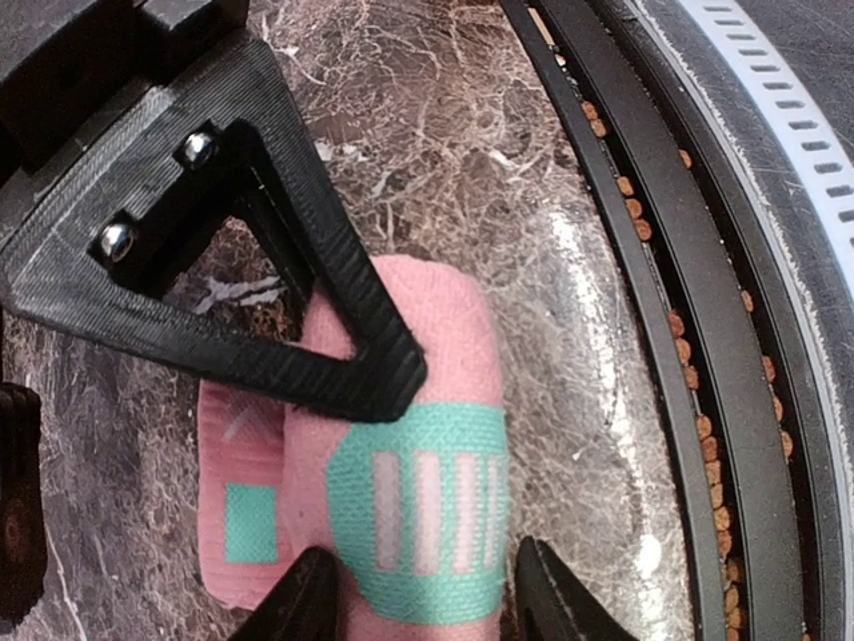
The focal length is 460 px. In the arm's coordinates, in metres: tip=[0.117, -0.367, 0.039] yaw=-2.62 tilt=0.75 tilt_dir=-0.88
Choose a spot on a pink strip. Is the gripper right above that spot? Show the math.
Pink strip: at (387, 466)
Where the gripper would land: (426, 561)
Offset right in the image ≈ -0.005 m
Offset up in the image ≈ 0.021 m
Image right, in the arm's axes = (cos(yaw), sin(yaw)) = (cos(-2.62), sin(-2.62)) = (-0.867, -0.498)
Image up, in the arm's axes = (-sin(yaw), cos(yaw)) = (0.498, -0.867)
Move = offset right * image right + offset up * image up = -0.005 * (-0.867, -0.498) + 0.021 * (0.498, -0.867) = (0.015, -0.016) m
Goal = tip + move = (0.117, -0.367) + (0.015, -0.016) = (0.132, -0.383) m
Length of the move = sqrt(0.015^2 + (-0.016)^2) = 0.022 m
Lined up (within 0.02 m)? 0.022 >= 0.02, so no
